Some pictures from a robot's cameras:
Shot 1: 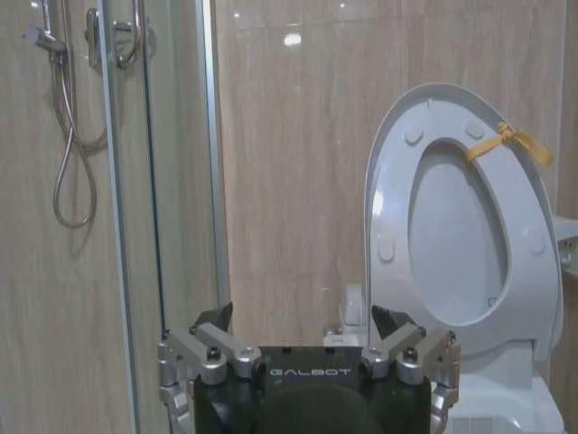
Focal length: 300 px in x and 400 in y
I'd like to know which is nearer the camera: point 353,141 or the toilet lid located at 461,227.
toilet lid located at 461,227
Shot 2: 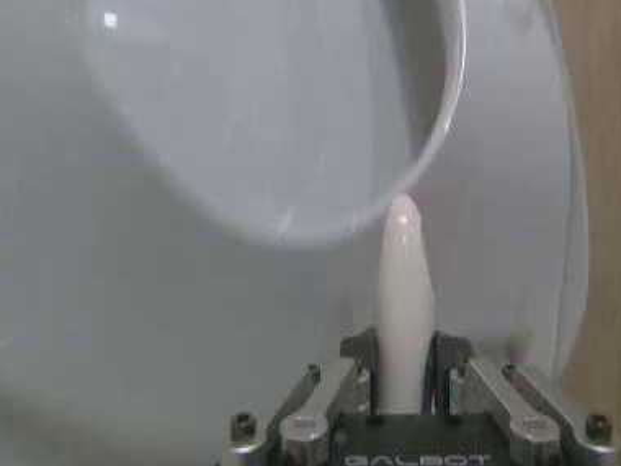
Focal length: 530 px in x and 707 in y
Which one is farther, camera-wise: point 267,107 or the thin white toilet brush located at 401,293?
point 267,107
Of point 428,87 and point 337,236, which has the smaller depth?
point 337,236
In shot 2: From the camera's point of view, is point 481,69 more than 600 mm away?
Nope.
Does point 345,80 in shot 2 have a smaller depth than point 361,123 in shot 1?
Yep.
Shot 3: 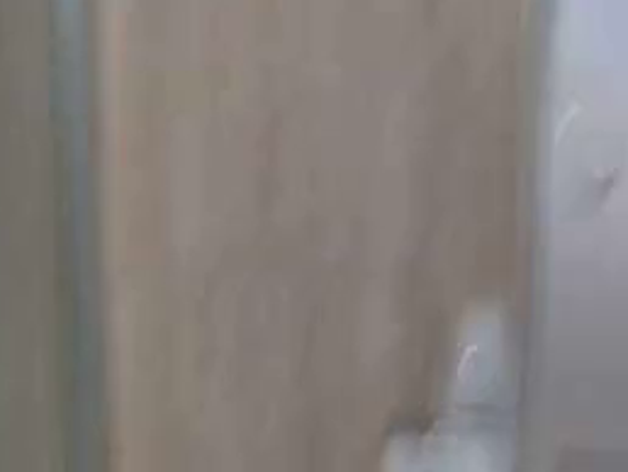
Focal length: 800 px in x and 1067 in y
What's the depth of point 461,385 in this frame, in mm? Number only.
681
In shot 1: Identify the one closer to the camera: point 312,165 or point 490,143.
point 490,143
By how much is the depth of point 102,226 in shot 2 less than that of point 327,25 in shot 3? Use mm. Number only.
662
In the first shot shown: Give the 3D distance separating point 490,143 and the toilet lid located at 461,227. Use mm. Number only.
149
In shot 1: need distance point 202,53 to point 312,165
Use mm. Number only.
428
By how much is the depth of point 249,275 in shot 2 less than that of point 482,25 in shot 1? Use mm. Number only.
678
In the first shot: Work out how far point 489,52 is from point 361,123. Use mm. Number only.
425
